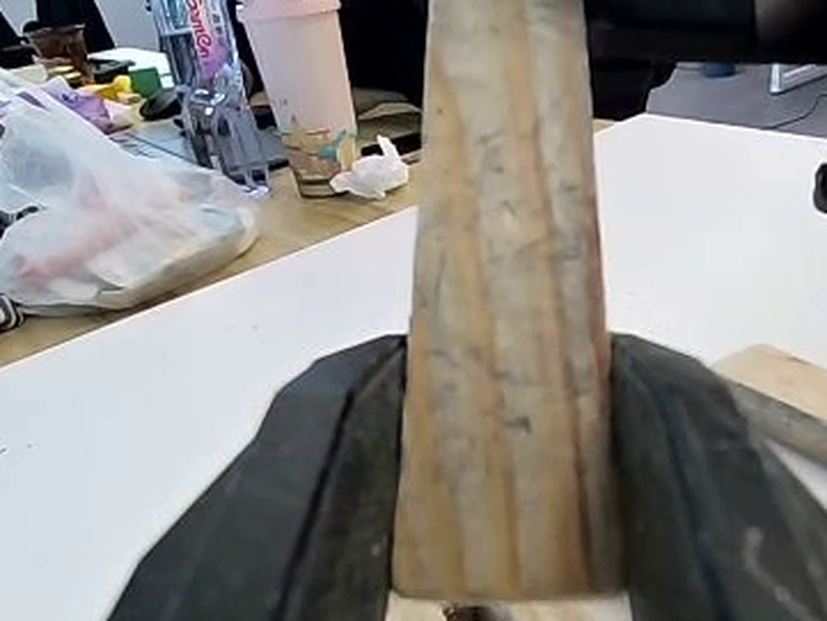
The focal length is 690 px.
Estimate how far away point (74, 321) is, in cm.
46.9
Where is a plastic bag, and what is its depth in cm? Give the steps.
Location: (124, 228)
Endpoints: (38, 312), (118, 147)
Span in pixels = √((118 - 38)² + (312 - 147)²) = 183 px
Real span ≈ 12.6 cm
Distance from the camera = focal length × real span / span in pixels = 690 × 12.6 / 183 = 47.5 cm
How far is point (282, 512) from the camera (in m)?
0.06
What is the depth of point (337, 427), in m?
0.07
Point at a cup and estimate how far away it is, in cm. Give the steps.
Location: (292, 14)
Endpoints: (265, 85), (345, 57)
Span in pixels = √((345 - 265)² + (85 - 57)²) = 85 px
Real span ≈ 7.9 cm
Distance from the camera = focal length × real span / span in pixels = 690 × 7.9 / 85 = 64.1 cm
